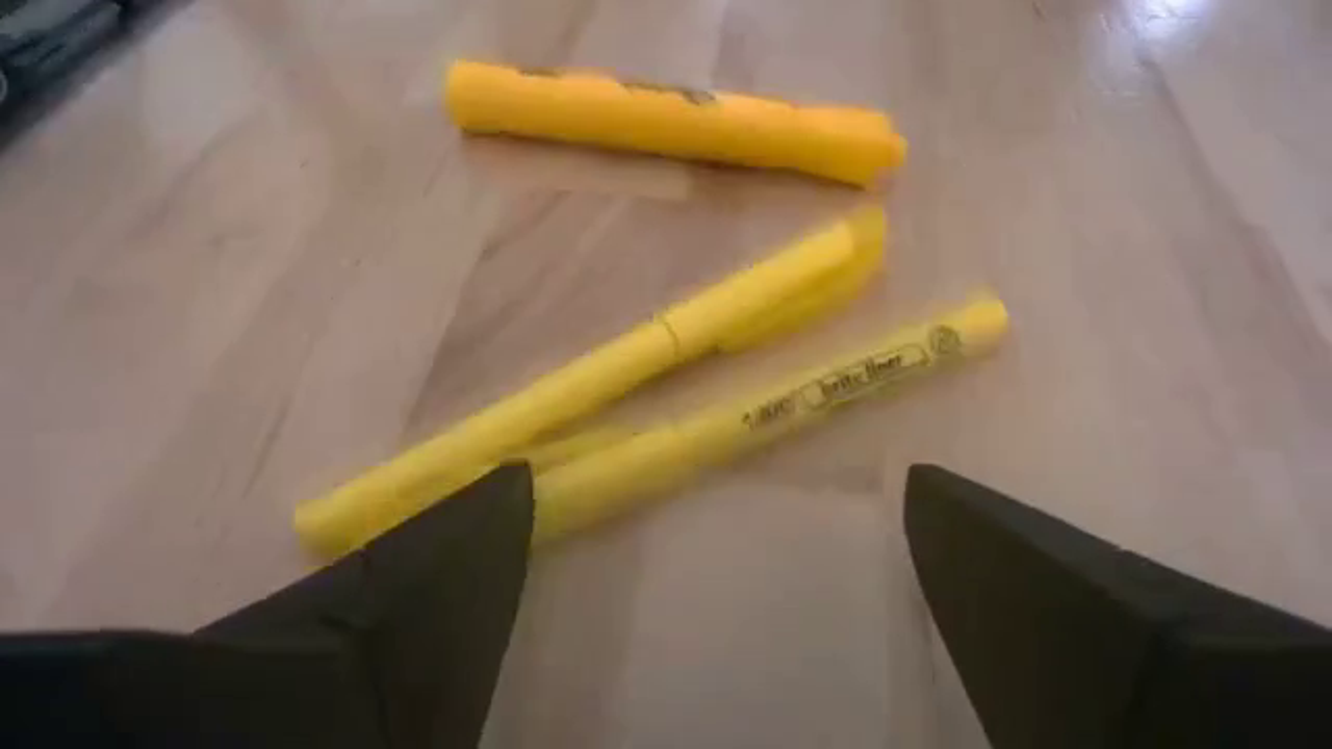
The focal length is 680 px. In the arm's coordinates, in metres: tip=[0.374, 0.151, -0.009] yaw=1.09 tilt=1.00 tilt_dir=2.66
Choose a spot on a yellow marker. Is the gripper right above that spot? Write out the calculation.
Yellow marker: at (839, 144)
Going straight down, the gripper lands at: (723, 511)
Error right in the image ≈ 0.030 m
Error up in the image ≈ 0.085 m
Image right, in the arm's axes = (cos(yaw), sin(yaw)) = (cos(1.09), sin(1.09)) = (0.462, 0.887)
Image up, in the arm's axes = (-sin(yaw), cos(yaw)) = (-0.887, 0.462)
Move = error right · image right + error up · image up = 0.030 · (0.462, 0.887) + 0.085 · (-0.887, 0.462) = (-0.062, 0.066) m
Goal = tip + move = (0.374, 0.151) + (-0.062, 0.066) = (0.312, 0.217) m
Distance to move = √((-0.062)² + 0.066²) = 0.091 m
Lined up (within 0.02 m)? 0.091 ≥ 0.02, so no
